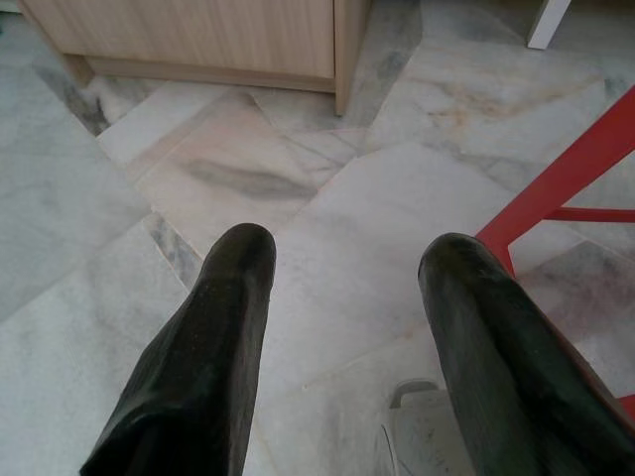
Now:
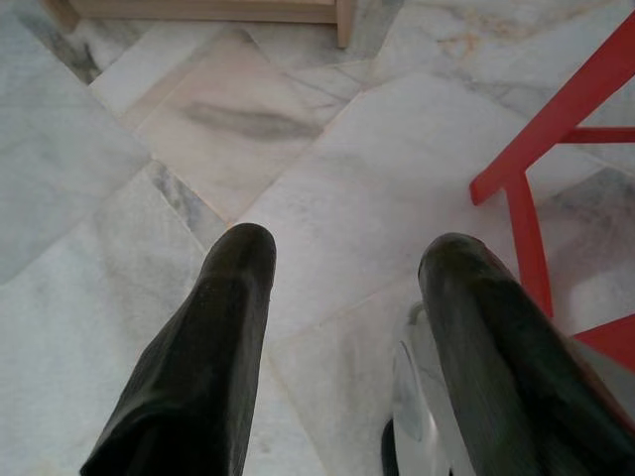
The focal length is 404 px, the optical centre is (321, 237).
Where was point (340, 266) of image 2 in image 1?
[329, 326]
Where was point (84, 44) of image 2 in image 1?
[96, 98]
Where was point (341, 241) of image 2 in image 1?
[331, 301]
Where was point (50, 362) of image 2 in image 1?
[26, 414]
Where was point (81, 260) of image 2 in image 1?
[71, 308]
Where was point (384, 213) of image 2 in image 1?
[374, 276]
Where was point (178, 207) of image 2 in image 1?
[172, 260]
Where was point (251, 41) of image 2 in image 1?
[254, 104]
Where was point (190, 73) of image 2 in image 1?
[194, 131]
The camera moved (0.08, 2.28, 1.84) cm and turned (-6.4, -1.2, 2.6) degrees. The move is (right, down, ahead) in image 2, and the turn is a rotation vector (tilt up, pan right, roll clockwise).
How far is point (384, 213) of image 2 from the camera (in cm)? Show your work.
Same point in image 1: (374, 276)
Lens distortion: small
Without the rotation = (374, 276) rotated by (6.4, 1.2, -2.6) degrees = (383, 228)
Parallax in y = 228 - 213 = 15 px
Pixels from centre = 228 - 237 = -9 px
Depth = (focal length * move down - pixels from centre * move ahead) / parallax = (404 * 2.28 - (-9) * 1.84) / 15 = (921.12 - (-16.56)) / 15 = 937.68 / 15 = 62.5 cm
